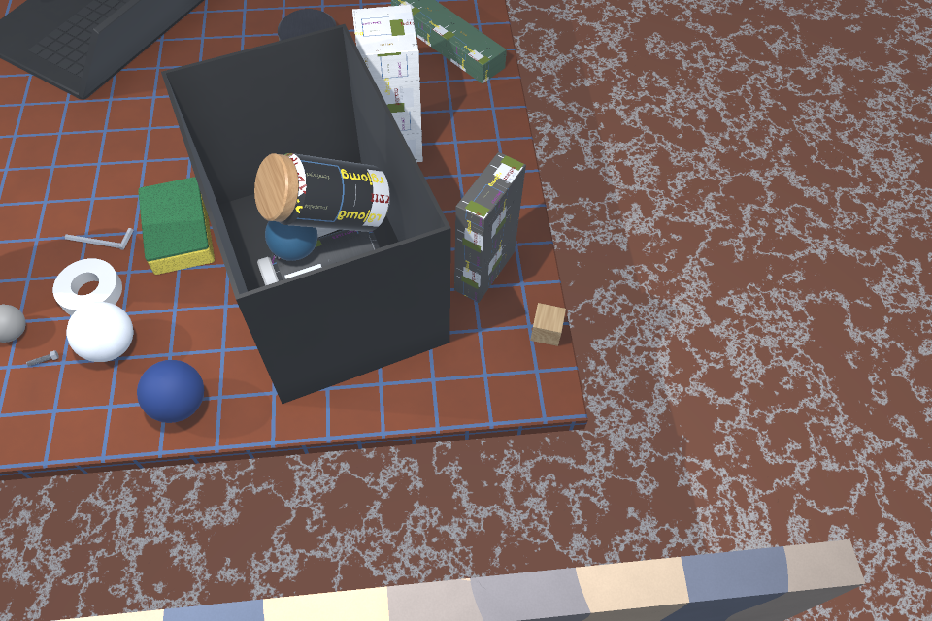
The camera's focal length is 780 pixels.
Query: Using depth, how far is the spot at column 241, row 91 from the jar at column 321, row 192 (millimeters)? Format: JSON
Result: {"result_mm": 180}
Query: Tell me how far into the scene the spot at column 241, row 91 sits, measured from the camera. Answer in millimeters. Format: JSON
Result: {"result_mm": 862}
Query: depth from camera for the ball at column 99, row 332
Answer in millimeters. Format: JSON
Result: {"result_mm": 828}
Query: Work out how far the ball at column 99, row 332 is from the block at column 548, row 324. Answer in millimeters. Format: JSON
Result: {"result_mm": 485}
Query: Compute the depth of the block at column 548, row 324 in camera coordinates. Answer in millimeters. Format: JSON
Result: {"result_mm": 877}
Query: So which is further, the spot at column 343, row 26 or the spot at column 907, row 379? Format: JSON
Result: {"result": "spot at column 907, row 379"}
Query: Which of the spot at column 260, row 240 and the jar at column 321, row 192 is at the greater distance from the camera? Format: JSON
Result: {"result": "spot at column 260, row 240"}
